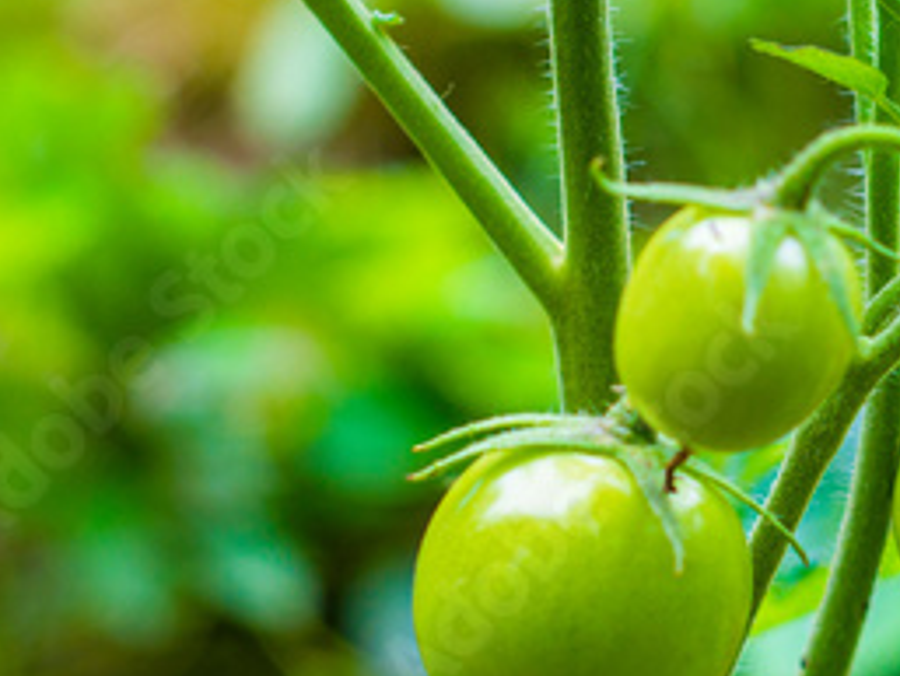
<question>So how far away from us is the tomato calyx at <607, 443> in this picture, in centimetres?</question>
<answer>roughly 31cm</answer>
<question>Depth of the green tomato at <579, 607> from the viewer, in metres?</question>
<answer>roughly 0.30m</answer>
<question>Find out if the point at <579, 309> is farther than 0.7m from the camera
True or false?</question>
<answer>false</answer>
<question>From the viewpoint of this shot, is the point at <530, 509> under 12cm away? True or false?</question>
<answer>false</answer>
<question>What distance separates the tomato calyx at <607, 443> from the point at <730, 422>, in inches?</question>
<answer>roughly 1in</answer>
